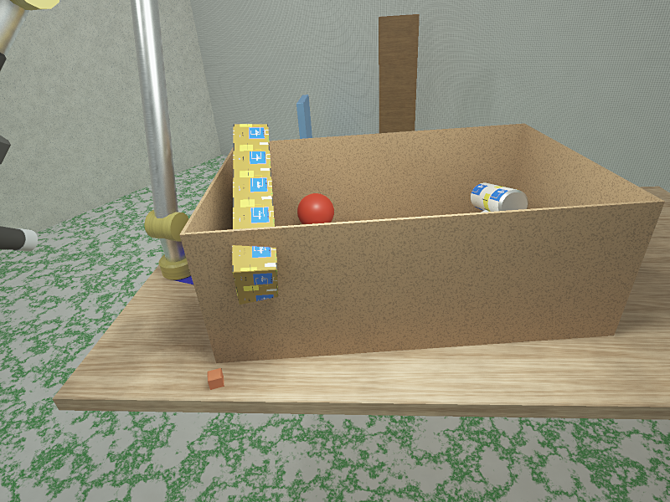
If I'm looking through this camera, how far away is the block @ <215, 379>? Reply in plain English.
Roughly 57.0 centimeters from the viewpoint.

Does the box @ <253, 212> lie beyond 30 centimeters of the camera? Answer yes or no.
yes

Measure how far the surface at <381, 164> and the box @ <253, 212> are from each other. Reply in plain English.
Looks like 41.4 centimeters.

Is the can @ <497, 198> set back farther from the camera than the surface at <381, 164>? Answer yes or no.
no

